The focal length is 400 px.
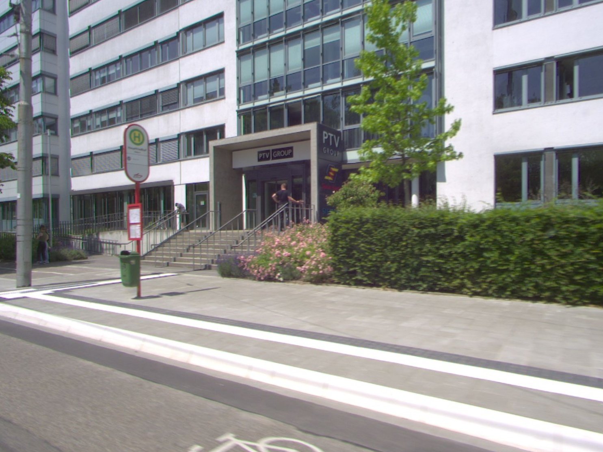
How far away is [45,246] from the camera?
18493 mm

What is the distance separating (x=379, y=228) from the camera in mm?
8943

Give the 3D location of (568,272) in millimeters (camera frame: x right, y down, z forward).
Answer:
(4727, 795, 6704)

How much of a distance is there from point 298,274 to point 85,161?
28.4 m

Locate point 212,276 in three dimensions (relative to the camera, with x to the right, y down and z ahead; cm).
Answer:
(-262, 143, 1198)

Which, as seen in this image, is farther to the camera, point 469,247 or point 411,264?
point 411,264

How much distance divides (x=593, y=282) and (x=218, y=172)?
16.8 meters

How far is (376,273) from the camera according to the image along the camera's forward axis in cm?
905

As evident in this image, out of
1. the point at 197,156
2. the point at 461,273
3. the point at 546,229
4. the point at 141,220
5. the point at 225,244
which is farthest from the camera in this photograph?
the point at 197,156

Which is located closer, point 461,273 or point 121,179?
point 461,273

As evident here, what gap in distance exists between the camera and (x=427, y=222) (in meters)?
8.24

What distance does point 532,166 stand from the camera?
16.8m

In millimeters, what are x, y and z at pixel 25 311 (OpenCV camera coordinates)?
(-5127, 1548, 7855)

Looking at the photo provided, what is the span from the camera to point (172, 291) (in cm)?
949

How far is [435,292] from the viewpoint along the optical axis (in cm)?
831

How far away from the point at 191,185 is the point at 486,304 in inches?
856

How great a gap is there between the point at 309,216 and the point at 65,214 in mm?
26432

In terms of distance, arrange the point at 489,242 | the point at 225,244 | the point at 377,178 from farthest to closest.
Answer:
the point at 225,244, the point at 377,178, the point at 489,242

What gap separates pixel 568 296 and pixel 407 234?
3.22 m

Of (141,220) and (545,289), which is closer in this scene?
(545,289)

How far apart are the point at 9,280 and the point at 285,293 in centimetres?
896

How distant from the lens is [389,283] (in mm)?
8905

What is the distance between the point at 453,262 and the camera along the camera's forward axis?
7989 millimetres
